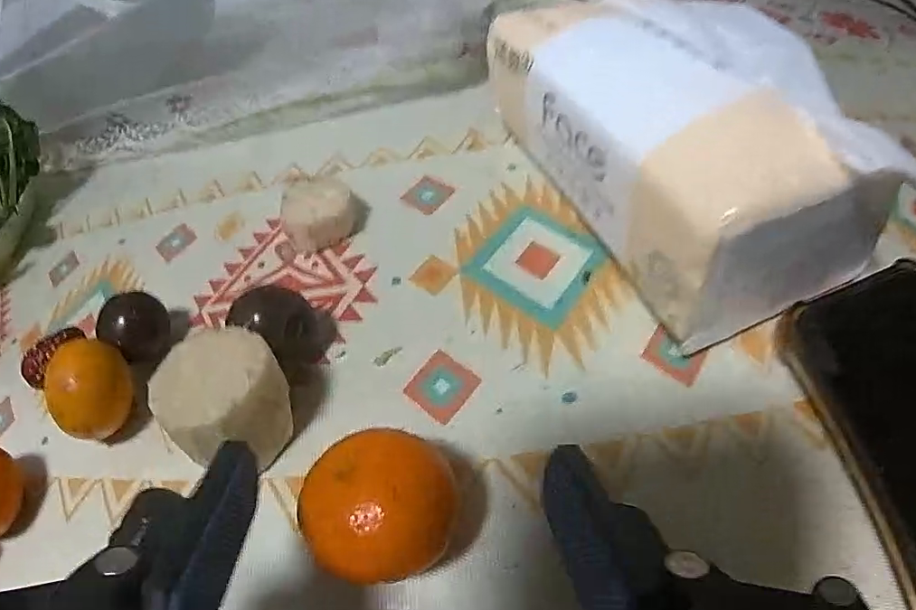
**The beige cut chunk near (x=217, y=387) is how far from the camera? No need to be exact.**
14 centimeters

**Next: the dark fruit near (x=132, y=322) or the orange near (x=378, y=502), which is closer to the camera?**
the orange

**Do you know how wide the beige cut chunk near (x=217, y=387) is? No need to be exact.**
4 centimeters

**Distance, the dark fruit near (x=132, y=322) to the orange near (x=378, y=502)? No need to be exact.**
12 centimeters

